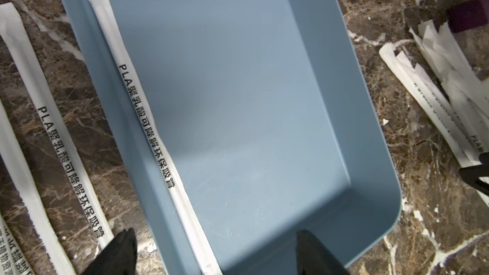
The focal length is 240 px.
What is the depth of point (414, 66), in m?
0.265
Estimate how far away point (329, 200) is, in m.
0.214
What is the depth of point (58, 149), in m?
0.157
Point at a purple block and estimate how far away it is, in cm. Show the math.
Location: (478, 12)
Endpoints: (468, 1), (478, 26)
Apparent size = √((478 - 468)² + (26 - 1)²) = 27 px
Actual size ≈ 2.9 cm
Depth = focal length · actual size / apparent size = 240 · 2.9 / 27 = 25.8 cm
